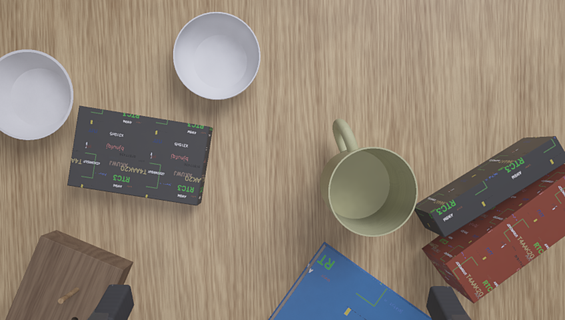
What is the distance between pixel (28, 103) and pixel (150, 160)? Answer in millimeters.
Roughly 138 mm.

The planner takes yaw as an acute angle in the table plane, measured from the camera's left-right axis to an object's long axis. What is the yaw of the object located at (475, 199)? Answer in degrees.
Roughly 32°.

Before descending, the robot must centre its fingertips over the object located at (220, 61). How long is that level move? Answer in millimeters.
Roughly 147 mm.

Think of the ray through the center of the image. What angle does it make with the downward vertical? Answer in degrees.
Roughly 2°.

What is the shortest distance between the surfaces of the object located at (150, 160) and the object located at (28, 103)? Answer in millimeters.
Roughly 6 mm.

